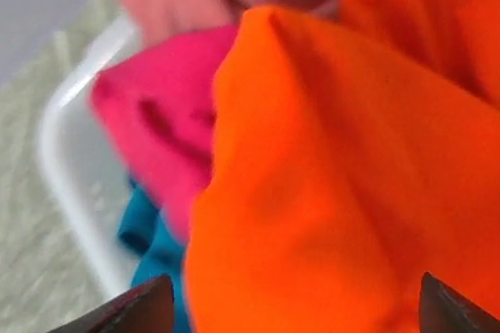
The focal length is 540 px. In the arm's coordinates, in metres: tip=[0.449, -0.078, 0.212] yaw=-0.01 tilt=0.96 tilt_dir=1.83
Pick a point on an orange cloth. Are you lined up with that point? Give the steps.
Orange cloth: at (393, 146)
Spot straight below the gripper: (335, 281)
Gap right in the image ~ 0.017 m
Gap up in the image ~ 0.048 m
Image right, in the arm's axes = (cos(yaw), sin(yaw)) = (cos(-0.01), sin(-0.01)) = (1.000, -0.010)
Image up, in the arm's axes = (-sin(yaw), cos(yaw)) = (0.010, 1.000)
Move = gap right * image right + gap up * image up = 0.017 * (1.000, -0.010) + 0.048 * (0.010, 1.000) = (0.017, 0.048) m
Target = tip + move = (0.449, -0.078) + (0.017, 0.048) = (0.466, -0.030) m
Distance to move = sqrt(0.017**2 + 0.048**2) = 0.051 m
Lined up (within 0.02 m)? 0.051 >= 0.02, so no
